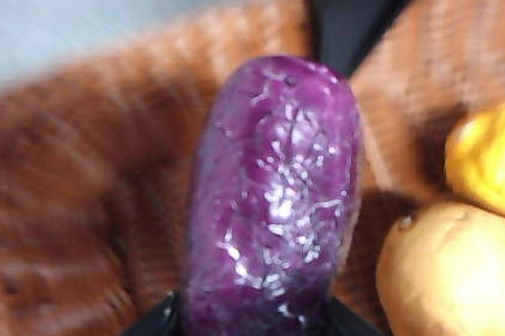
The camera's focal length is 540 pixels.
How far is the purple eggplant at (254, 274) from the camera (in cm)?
10.8
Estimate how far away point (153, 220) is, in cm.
23.3
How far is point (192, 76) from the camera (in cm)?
21.0
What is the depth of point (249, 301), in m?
0.103
